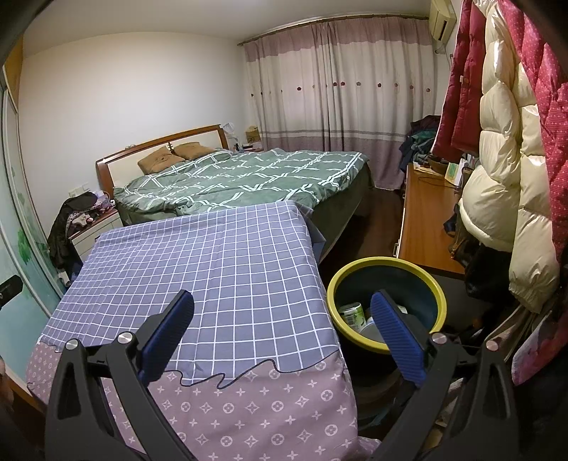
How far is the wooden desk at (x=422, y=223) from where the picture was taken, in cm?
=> 79 cm
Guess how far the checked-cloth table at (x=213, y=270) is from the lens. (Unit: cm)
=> 39 cm
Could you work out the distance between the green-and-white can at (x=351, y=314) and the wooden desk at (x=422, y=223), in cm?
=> 64 cm
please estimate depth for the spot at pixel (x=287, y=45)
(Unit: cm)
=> 238 cm
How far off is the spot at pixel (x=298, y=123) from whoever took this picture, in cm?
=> 297 cm
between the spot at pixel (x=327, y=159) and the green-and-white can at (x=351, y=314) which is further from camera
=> The spot at pixel (x=327, y=159)
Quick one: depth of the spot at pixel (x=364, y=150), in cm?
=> 264 cm
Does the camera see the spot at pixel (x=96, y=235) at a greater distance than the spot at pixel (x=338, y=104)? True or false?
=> False
